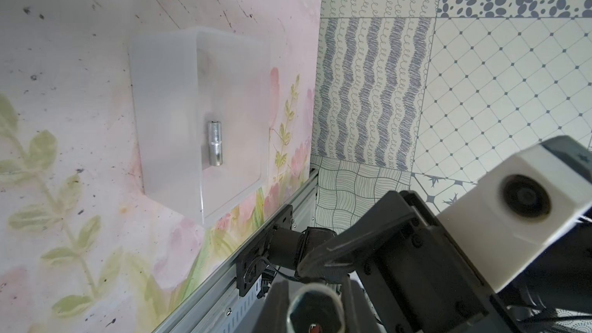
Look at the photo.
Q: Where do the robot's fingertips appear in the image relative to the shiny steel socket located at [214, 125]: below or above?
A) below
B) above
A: A
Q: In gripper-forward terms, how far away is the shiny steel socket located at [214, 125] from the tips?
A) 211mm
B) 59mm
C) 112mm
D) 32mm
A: A
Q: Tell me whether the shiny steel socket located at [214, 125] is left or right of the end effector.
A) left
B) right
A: A
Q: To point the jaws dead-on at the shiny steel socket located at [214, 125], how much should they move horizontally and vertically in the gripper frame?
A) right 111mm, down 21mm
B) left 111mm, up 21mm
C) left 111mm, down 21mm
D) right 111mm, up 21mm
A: C
